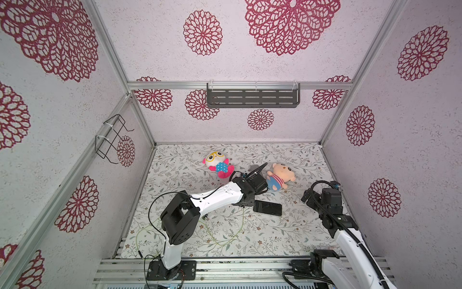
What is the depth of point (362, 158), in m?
0.911
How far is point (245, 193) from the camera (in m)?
0.602
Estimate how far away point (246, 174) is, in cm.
81.2
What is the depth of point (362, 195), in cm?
91.7
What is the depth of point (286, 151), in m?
1.197
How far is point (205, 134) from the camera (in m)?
1.226
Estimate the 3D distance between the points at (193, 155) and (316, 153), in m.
0.806
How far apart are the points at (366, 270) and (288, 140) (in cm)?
93.1
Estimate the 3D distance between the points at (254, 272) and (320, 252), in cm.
28.3
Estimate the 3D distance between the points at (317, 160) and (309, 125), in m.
0.236
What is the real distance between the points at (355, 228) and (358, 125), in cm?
63.3
